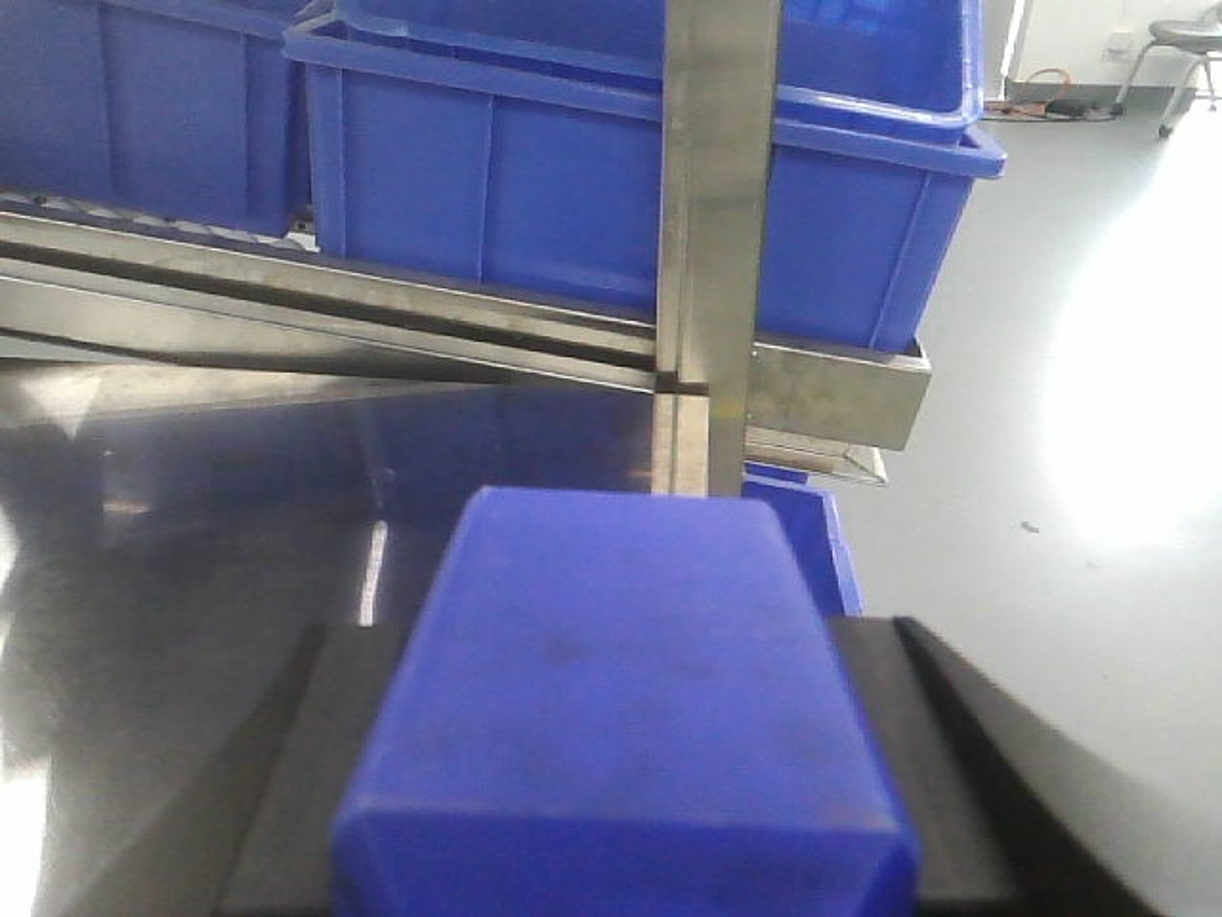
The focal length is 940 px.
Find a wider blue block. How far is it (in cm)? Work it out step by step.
Position in the image: (621, 730)
Opposite edges: (386, 703), (854, 703)
Size in the image = 854 − 386 = 468 px
Actual size ≈ 3.9 cm
Depth = focal length × actual size / size in the image = 940 × 3.9 / 468 = 7.8 cm
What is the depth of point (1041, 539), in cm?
167.6
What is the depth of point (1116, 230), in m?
3.026
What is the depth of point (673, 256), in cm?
58.5
